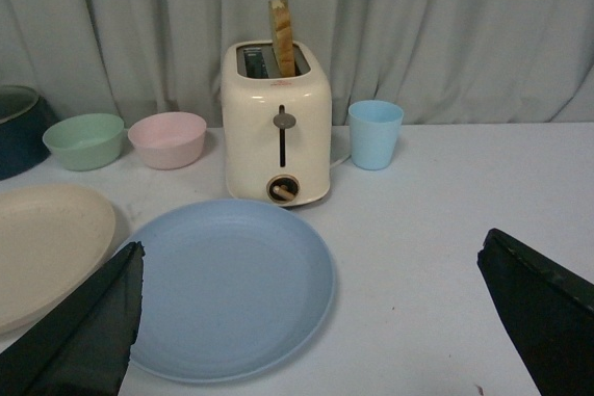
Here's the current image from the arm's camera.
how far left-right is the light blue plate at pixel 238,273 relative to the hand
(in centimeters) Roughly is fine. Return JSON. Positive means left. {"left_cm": 3}
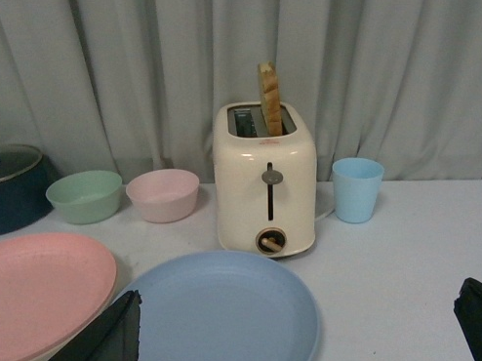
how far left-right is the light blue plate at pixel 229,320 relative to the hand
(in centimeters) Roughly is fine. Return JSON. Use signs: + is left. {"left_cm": 3}
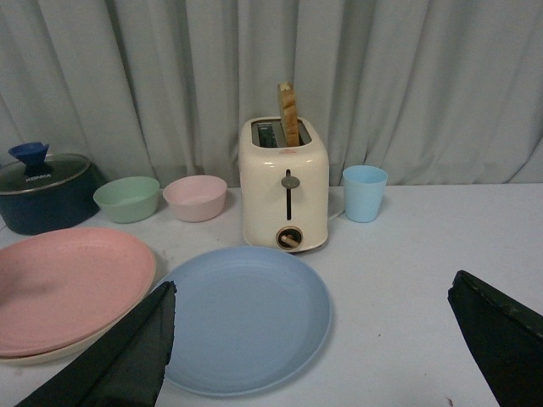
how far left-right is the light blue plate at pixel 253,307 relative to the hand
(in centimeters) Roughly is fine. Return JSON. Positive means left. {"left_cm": 3}
